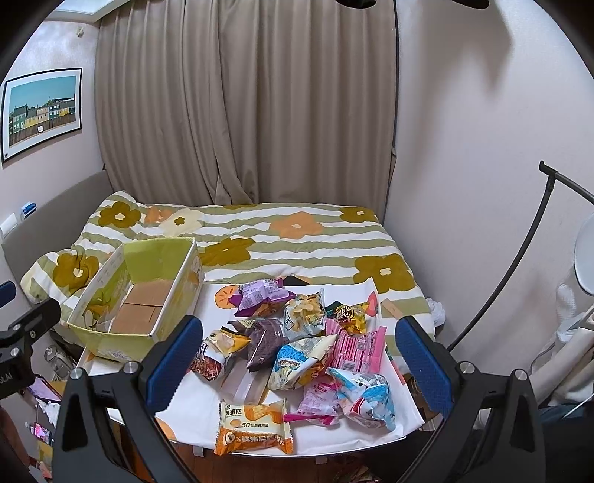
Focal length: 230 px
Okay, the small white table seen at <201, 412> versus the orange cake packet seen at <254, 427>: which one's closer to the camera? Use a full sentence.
When the small white table seen at <201, 412> and the orange cake packet seen at <254, 427> are compared by distance to the camera, the closer is the orange cake packet.
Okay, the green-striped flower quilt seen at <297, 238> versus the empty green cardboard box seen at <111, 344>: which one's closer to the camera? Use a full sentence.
When the green-striped flower quilt seen at <297, 238> and the empty green cardboard box seen at <111, 344> are compared by distance to the camera, the closer is the empty green cardboard box.
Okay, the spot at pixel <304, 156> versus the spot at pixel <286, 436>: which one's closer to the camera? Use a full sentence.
When the spot at pixel <304, 156> and the spot at pixel <286, 436> are compared by distance to the camera, the closer is the spot at pixel <286, 436>.
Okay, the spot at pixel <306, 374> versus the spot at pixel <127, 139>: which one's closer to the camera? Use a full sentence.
When the spot at pixel <306, 374> and the spot at pixel <127, 139> are compared by distance to the camera, the closer is the spot at pixel <306, 374>.
